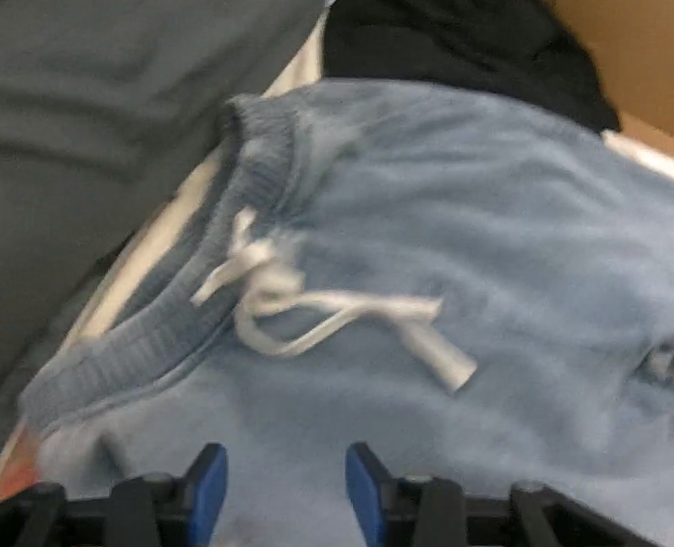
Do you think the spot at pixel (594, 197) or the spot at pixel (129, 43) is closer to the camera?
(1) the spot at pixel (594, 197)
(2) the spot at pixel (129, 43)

(2)

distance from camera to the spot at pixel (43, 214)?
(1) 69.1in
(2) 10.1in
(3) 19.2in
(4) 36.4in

(2)

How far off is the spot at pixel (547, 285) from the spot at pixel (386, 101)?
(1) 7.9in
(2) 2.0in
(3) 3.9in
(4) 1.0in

(1)

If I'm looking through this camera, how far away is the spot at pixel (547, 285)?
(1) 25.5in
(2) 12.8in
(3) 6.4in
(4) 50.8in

(2)

